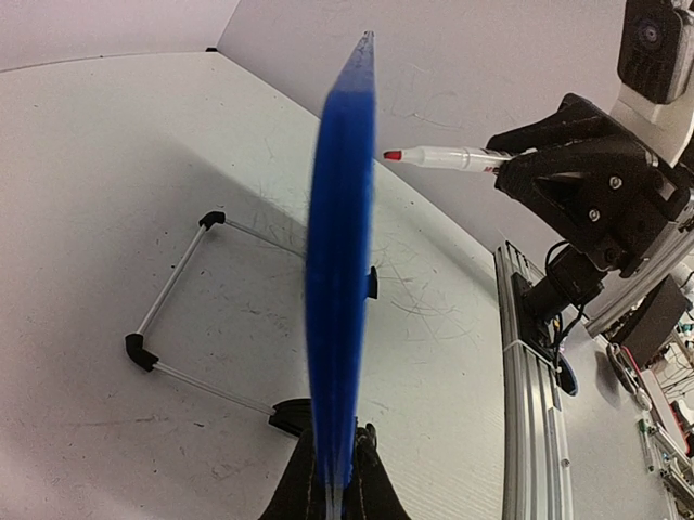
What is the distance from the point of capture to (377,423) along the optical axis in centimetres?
26.2

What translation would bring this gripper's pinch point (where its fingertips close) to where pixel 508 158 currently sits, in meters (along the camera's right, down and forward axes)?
(0.072, -0.092, 0.049)

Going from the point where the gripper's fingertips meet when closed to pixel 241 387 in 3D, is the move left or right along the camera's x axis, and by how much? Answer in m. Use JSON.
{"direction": "left", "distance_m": 0.064}

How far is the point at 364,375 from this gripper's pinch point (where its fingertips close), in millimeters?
205

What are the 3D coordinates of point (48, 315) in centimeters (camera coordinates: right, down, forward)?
(-17.9, 3.9, 17.7)

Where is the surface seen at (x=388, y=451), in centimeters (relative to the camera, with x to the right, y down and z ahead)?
(3.8, 14.8, 24.7)

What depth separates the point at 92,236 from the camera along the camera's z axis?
0.235 meters

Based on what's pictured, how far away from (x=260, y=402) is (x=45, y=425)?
0.136 meters

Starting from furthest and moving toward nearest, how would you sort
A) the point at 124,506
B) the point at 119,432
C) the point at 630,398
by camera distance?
the point at 630,398 > the point at 119,432 > the point at 124,506

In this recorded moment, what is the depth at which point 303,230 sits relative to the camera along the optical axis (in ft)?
1.272

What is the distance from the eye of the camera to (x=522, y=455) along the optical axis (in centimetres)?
30.0

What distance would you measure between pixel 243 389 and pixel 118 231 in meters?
0.154

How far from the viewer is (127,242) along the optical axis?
0.824 feet

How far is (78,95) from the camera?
33.2 centimetres

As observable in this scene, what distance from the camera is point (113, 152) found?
307 millimetres

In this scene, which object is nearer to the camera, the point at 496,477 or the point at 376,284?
the point at 496,477

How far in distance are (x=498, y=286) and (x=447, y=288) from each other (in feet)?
0.554

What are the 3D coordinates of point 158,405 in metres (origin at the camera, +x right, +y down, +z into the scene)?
(-0.104, 0.089, 0.186)

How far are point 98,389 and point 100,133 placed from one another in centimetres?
27.0

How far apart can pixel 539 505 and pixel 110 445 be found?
0.358 meters

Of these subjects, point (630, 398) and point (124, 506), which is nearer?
point (124, 506)

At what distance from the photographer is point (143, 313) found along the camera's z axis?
22.2 cm

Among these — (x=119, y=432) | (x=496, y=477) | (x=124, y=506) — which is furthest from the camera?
(x=496, y=477)

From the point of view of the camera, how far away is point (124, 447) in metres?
0.156

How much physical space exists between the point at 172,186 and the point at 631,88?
1.181 ft

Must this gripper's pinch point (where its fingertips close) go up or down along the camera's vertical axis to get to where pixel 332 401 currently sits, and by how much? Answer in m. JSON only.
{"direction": "up", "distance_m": 0.030}

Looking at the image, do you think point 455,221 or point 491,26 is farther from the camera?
point 455,221
